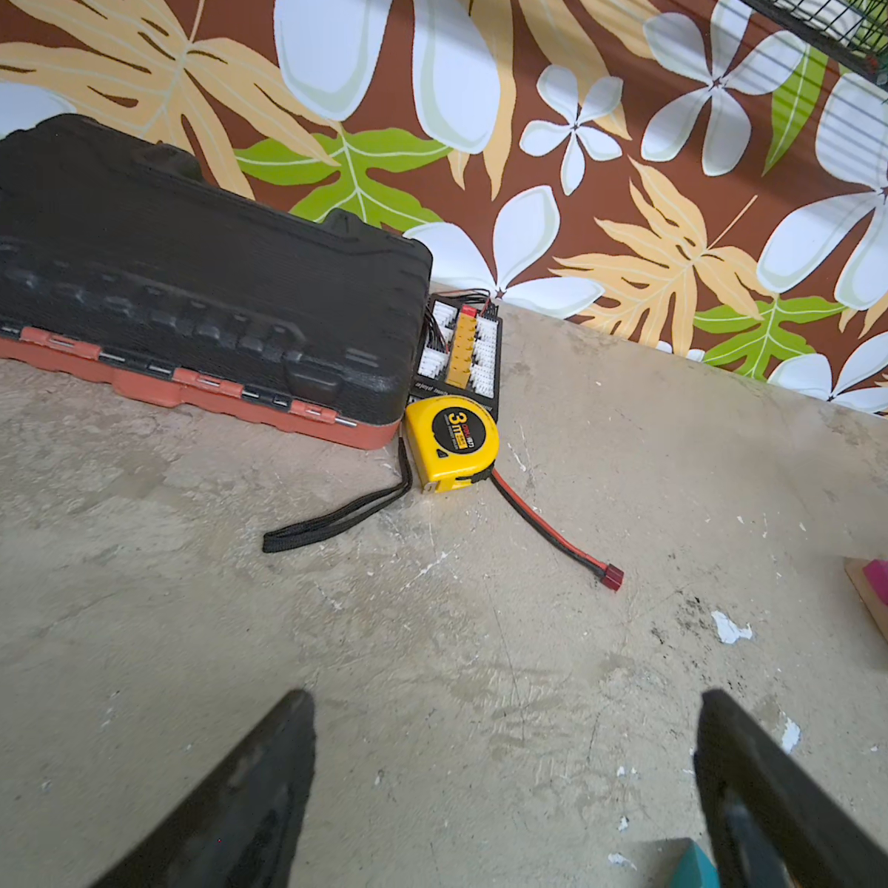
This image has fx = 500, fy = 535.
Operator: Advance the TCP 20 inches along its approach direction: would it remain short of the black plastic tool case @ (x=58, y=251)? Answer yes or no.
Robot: No.
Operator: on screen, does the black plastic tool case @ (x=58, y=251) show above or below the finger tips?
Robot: In the 2D image, the black plastic tool case @ (x=58, y=251) is above the finger tips.
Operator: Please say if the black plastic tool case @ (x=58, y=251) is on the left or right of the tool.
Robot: From what I can see, left.
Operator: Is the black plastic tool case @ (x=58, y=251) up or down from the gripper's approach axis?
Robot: Move up.
